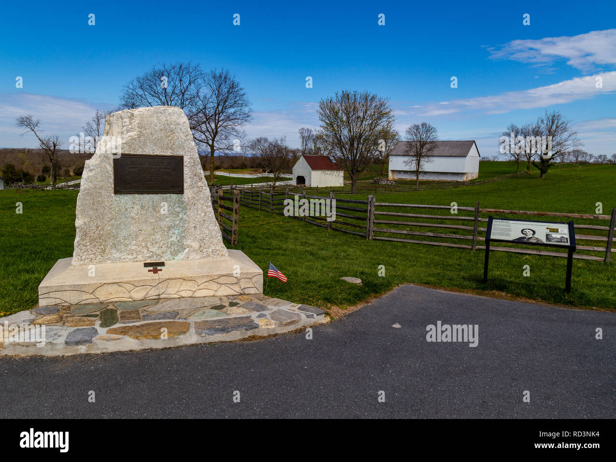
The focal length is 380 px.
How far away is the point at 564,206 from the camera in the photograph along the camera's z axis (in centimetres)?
2317

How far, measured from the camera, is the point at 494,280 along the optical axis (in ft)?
25.8

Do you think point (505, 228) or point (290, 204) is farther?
point (290, 204)

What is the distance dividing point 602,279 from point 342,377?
23.5 ft

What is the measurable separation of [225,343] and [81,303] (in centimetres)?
236

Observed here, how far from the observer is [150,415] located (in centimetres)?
326

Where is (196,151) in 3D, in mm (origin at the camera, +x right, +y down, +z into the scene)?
(-1817, -1302, 6246)

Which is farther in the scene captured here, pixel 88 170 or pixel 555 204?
pixel 555 204

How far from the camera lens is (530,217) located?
60.9 feet

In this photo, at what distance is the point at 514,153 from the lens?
214ft

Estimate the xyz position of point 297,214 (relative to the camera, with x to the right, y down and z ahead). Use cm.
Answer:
(-53, -81, 1908)

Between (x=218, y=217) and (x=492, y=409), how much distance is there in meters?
12.4

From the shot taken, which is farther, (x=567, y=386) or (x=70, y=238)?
(x=70, y=238)

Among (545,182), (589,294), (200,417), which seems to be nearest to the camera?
(200,417)

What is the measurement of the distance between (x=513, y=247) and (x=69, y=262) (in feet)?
36.0

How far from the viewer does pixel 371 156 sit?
131 ft

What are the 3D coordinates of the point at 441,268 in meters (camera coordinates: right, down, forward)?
(3.21, 0.90, 9.17)

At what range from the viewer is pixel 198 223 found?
20.6 feet

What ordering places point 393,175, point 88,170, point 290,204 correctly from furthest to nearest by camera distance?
1. point 393,175
2. point 290,204
3. point 88,170

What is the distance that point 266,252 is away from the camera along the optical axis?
992cm

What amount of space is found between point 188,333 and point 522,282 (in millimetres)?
6557

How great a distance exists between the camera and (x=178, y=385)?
371cm

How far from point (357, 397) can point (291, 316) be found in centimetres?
189
